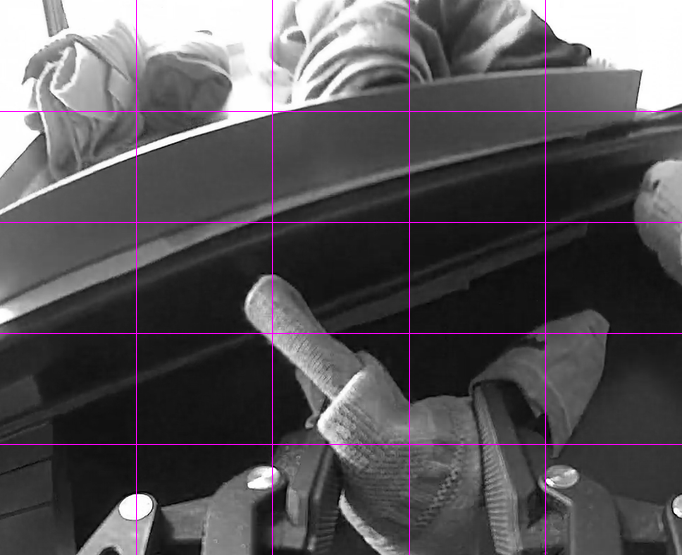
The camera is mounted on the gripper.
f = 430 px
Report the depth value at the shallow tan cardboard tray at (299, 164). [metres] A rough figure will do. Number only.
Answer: 0.13
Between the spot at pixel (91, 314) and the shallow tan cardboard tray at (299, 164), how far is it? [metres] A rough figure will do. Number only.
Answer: 0.08
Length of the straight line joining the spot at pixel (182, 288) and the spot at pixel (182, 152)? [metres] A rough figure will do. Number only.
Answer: 0.04
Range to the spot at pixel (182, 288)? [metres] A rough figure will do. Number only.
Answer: 0.12
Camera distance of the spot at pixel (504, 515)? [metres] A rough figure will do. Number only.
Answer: 0.07
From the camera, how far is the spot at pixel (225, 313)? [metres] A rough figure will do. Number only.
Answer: 0.14
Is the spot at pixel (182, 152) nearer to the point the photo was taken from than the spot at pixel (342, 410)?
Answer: no
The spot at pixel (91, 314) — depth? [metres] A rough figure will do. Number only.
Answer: 0.12
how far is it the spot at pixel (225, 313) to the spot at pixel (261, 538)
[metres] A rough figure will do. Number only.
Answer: 0.08
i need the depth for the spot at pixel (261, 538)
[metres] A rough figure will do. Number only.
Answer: 0.06
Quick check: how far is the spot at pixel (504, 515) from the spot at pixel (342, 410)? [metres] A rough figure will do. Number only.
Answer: 0.04
